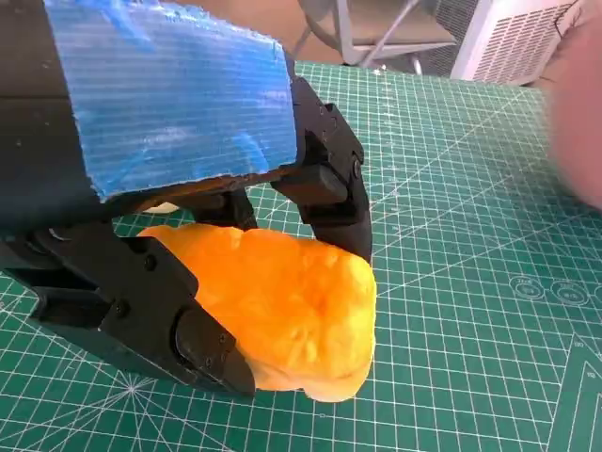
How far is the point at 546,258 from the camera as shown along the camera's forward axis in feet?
0.79

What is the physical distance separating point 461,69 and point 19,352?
151.7cm

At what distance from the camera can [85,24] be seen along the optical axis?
1.97 inches

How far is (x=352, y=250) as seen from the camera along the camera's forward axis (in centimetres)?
13.0

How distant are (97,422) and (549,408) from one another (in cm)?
21.2

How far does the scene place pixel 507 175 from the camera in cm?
29.3

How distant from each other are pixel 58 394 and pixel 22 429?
0.02m

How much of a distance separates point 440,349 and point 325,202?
0.12m

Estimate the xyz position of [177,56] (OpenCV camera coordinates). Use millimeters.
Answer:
(-20, -27, 58)

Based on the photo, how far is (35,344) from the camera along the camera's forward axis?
7.15 inches

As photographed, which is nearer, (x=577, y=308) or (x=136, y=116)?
(x=136, y=116)

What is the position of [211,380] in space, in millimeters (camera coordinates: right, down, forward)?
(-22, 38, 91)

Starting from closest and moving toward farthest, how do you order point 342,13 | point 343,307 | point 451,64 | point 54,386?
point 343,307 < point 54,386 < point 342,13 < point 451,64

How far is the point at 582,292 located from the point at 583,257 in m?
0.03

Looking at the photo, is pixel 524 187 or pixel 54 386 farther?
pixel 524 187

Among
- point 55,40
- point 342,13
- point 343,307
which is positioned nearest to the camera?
point 55,40

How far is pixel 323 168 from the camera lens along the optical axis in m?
0.11

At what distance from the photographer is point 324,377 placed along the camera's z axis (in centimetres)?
11.0

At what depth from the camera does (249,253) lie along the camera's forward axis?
0.407ft

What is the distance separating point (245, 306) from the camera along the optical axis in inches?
4.51

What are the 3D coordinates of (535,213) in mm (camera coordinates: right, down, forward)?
(172, -11, 267)

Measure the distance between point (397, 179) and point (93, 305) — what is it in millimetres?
243
